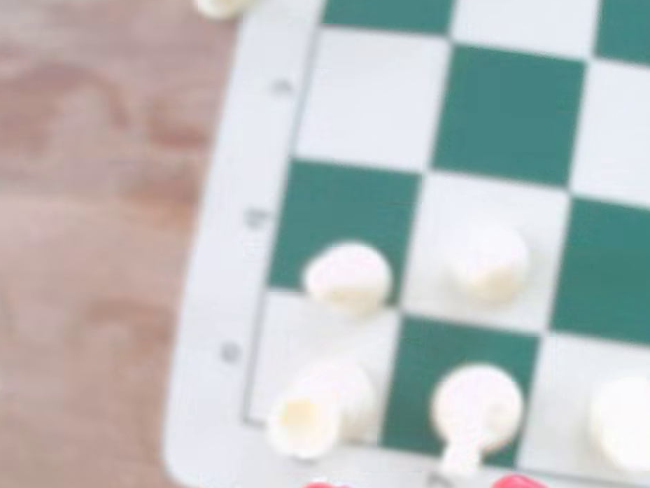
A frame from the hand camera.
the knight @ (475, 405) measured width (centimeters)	2.2
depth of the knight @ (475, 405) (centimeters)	21.1
